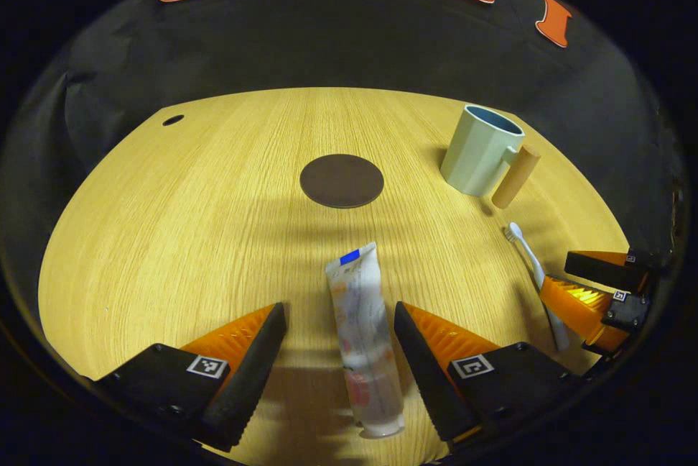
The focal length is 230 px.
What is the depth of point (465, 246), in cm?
20.2
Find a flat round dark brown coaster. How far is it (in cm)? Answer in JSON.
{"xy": [342, 180], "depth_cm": 25.5}
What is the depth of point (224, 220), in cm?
21.0
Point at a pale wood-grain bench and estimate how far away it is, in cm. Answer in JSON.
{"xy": [181, 221], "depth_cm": 20.4}
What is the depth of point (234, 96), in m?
0.437
